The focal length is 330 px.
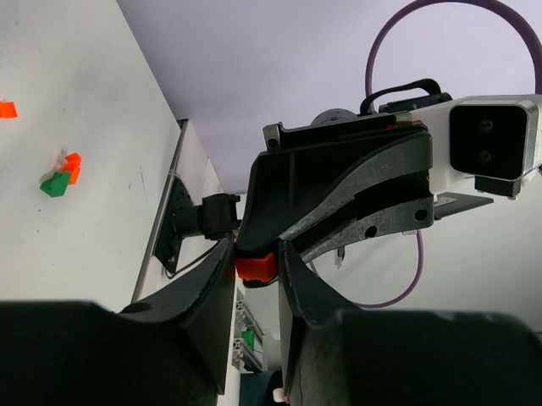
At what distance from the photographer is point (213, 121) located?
32.46 inches

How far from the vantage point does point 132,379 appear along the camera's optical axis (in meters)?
0.051

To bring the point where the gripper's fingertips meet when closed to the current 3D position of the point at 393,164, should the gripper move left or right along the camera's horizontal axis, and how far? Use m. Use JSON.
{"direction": "right", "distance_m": 0.072}

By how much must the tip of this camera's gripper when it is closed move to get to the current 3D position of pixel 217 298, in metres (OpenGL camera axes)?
(-0.011, -0.011, 0.046)

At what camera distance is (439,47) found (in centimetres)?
66.6

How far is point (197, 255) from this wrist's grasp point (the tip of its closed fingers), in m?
0.667

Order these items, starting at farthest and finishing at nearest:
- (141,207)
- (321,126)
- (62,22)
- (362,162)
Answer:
1. (141,207)
2. (62,22)
3. (321,126)
4. (362,162)

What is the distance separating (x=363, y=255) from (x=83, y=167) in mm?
1086

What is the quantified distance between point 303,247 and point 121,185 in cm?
44.4

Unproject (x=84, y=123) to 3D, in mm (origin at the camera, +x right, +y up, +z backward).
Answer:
(-257, 114, -456)

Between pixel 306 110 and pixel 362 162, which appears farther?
pixel 306 110

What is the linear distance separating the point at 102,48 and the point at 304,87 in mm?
414

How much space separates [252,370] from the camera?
1.072 metres

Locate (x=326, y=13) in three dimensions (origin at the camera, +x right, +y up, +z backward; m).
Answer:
(0.108, 0.367, -0.627)

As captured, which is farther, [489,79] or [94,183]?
[489,79]

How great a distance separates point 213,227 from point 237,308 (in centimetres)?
50.7

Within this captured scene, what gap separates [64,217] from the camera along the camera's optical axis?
39.9cm

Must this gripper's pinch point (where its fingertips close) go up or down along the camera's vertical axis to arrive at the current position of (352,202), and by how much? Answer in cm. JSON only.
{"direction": "up", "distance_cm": 1.9}

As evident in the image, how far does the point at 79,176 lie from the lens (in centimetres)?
43.3

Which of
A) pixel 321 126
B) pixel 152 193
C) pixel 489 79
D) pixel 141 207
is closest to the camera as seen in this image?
pixel 321 126

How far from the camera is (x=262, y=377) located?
1006 mm

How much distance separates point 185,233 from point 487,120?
57.0 centimetres

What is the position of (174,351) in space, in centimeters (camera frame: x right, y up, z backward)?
(-2.0, -3.1, -6.9)

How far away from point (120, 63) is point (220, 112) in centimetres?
27.6

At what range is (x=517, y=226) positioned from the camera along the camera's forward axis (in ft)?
3.582

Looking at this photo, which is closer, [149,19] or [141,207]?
[141,207]

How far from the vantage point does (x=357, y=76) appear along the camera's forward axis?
728 mm
